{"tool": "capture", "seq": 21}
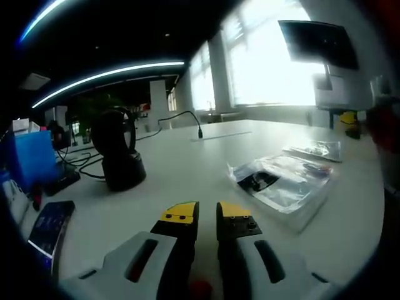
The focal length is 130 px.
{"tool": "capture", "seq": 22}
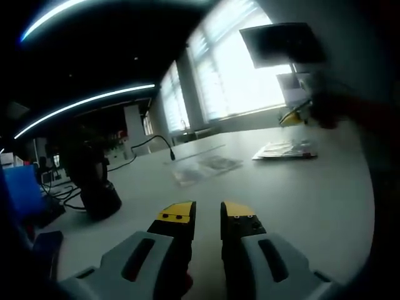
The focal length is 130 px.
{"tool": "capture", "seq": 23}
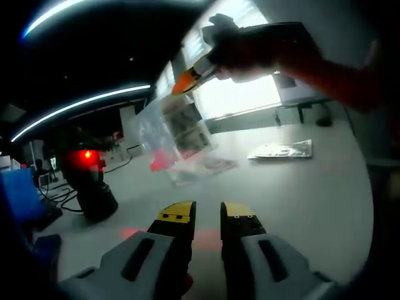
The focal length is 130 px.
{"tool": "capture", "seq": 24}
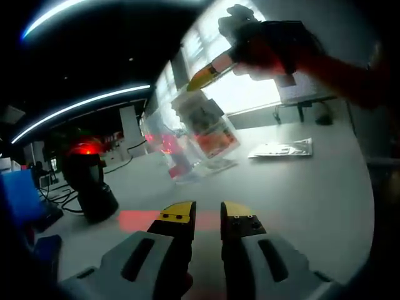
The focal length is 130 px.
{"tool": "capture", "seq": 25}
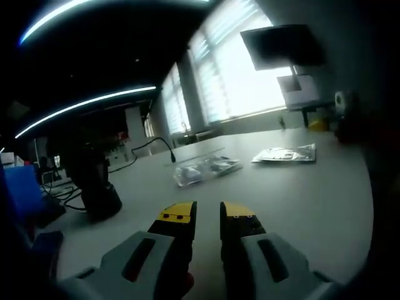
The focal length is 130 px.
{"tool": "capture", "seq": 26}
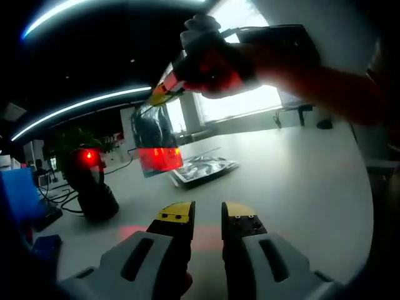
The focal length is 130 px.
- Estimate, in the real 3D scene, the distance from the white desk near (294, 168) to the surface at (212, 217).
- 0.18 m
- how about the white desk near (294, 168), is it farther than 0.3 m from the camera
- nope
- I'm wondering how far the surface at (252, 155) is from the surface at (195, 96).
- 2.12 m
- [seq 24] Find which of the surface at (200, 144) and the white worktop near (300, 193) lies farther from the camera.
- the surface at (200, 144)
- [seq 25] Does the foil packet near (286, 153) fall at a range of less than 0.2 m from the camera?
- nope
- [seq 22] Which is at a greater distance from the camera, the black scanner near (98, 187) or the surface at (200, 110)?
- the surface at (200, 110)
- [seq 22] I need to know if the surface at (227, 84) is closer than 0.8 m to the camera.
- nope
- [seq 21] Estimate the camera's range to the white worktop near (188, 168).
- 0.25 m
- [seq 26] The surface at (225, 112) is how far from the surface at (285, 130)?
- 1.21 m
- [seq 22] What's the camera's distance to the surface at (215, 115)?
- 2.09 m
